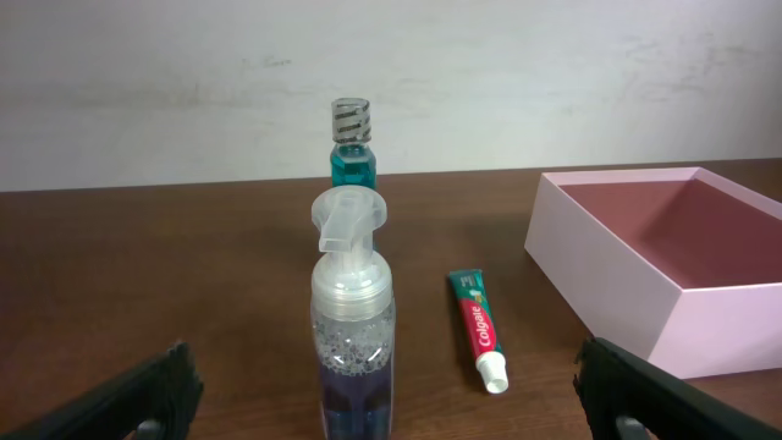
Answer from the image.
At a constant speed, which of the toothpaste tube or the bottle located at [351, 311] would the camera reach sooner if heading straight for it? the bottle
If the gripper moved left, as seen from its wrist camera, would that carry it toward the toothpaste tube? no
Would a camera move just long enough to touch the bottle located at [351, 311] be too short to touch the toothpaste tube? yes
